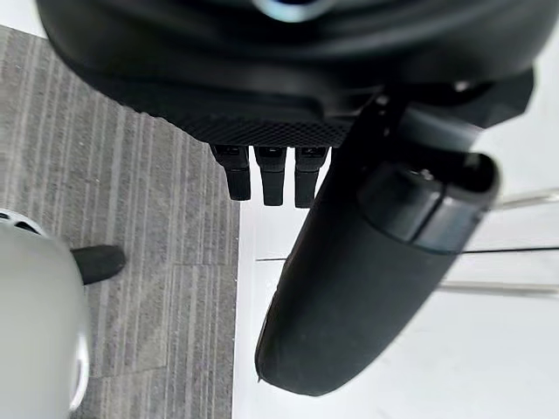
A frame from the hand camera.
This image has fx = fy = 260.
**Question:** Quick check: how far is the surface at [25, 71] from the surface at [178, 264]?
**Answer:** 46.3 centimetres

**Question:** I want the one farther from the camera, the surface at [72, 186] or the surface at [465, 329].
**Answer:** the surface at [72, 186]

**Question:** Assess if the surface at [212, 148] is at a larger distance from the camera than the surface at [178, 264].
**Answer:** no

